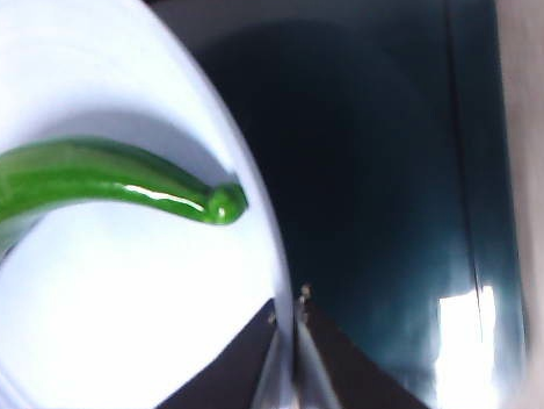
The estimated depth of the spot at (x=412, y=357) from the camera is 178 mm.
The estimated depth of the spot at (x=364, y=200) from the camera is 180 mm.
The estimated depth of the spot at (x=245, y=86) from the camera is 199 mm.
